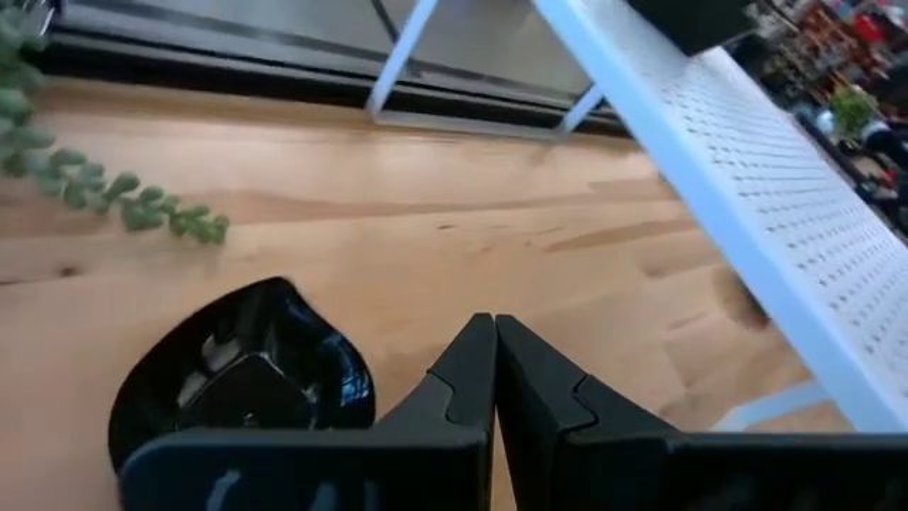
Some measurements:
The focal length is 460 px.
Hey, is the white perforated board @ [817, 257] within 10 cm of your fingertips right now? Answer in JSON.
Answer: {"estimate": false}
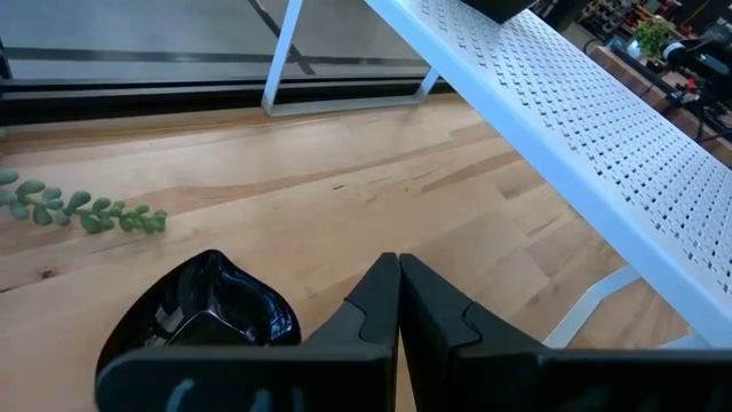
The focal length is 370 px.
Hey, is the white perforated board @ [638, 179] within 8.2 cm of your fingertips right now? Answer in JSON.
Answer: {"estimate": false}
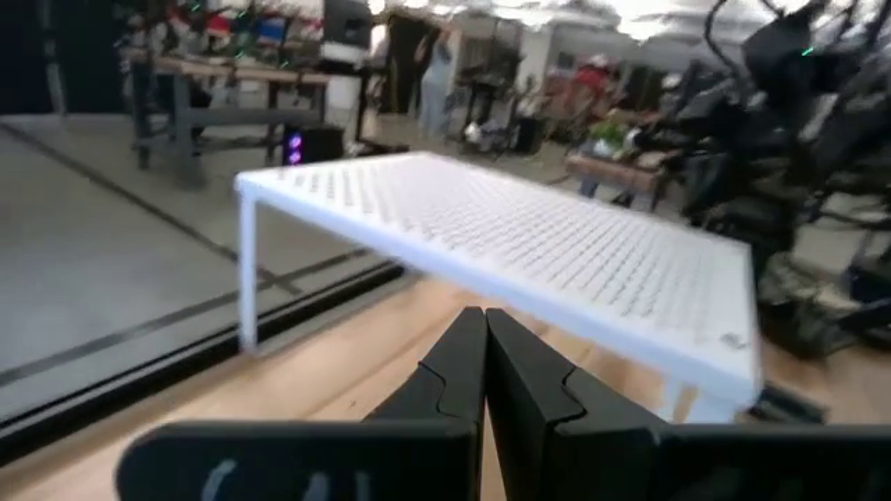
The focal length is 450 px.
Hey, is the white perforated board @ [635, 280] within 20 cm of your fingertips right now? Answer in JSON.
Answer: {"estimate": true}
